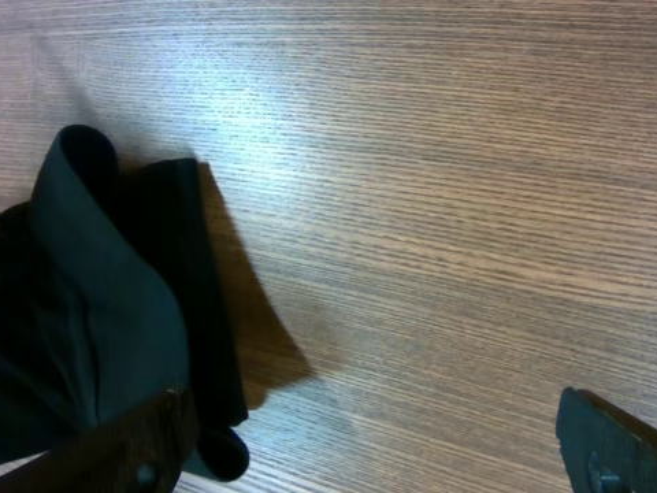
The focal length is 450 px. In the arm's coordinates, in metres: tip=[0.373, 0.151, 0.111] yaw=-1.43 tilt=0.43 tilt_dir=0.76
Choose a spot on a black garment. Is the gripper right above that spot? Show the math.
Black garment: at (84, 310)
Spot straight below the gripper: (443, 297)
Error right in the picture ≈ -0.209 m
Error up in the picture ≈ -0.019 m
Picture right, in the arm's axes = (cos(yaw), sin(yaw)) = (cos(-1.43), sin(-1.43)) = (0.140, -0.990)
Picture up, in the arm's axes = (-sin(yaw), cos(yaw)) = (0.990, 0.140)
Move = error right × picture right + error up × picture up = -0.209 × (0.140, -0.990) + (-0.019) × (0.990, 0.140) = (-0.048, 0.204) m
New position = tip + move = (0.373, 0.151) + (-0.048, 0.204) = (0.325, 0.355) m
Length of the move = √((-0.048)² + 0.204²) = 0.210 m
Lined up (within 0.02 m)? 0.210 ≥ 0.02, so no
